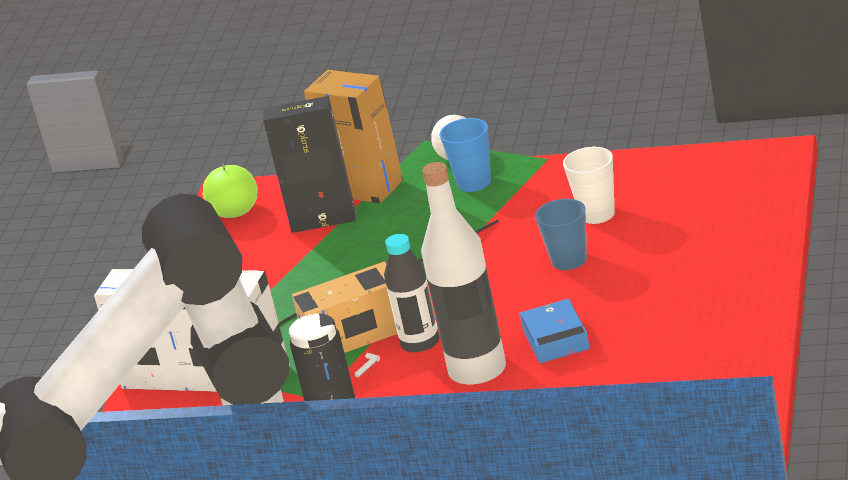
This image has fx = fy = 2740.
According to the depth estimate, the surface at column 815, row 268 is 5.14 meters from the camera.
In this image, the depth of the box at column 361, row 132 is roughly 3.86 meters.
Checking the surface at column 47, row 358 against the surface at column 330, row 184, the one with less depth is the surface at column 330, row 184.
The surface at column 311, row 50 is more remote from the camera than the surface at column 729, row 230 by 2.59 meters.
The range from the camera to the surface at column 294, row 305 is 3.63 meters.
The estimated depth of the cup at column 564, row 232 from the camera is 3.64 meters.
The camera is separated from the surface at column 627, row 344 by 3.51 meters.
